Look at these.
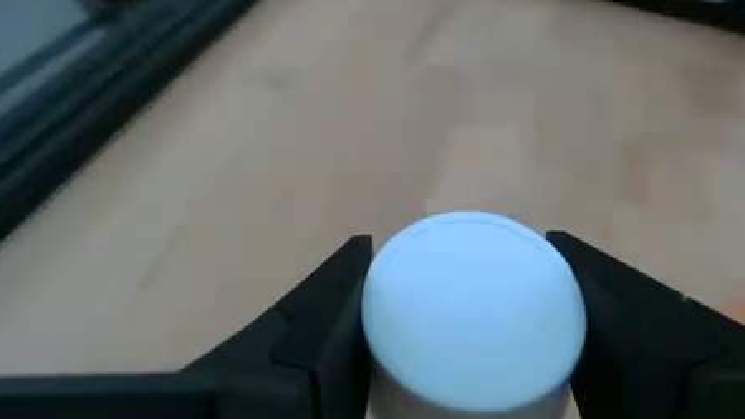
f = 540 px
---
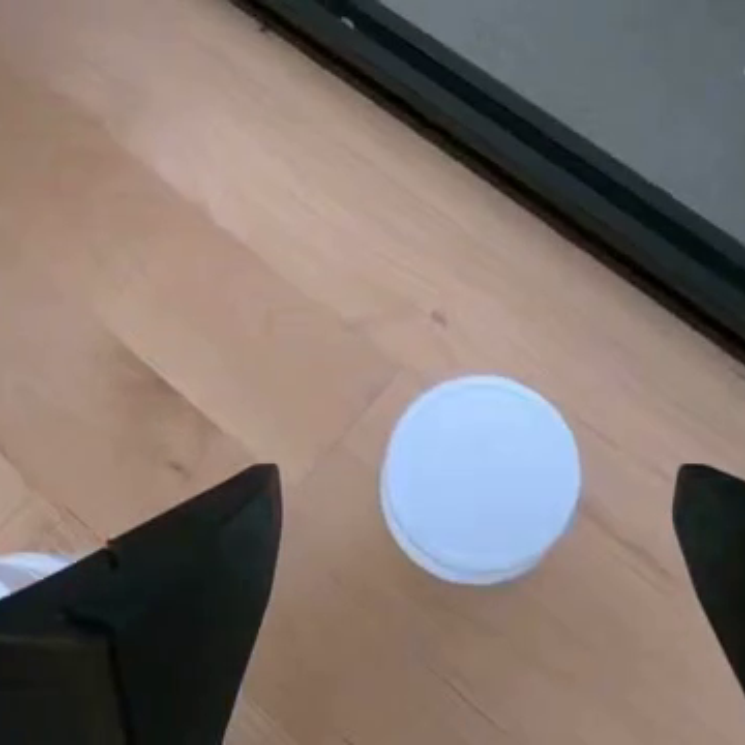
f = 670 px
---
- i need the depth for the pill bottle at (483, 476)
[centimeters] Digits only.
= 12.0
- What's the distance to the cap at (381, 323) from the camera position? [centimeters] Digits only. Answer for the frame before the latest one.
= 7.8
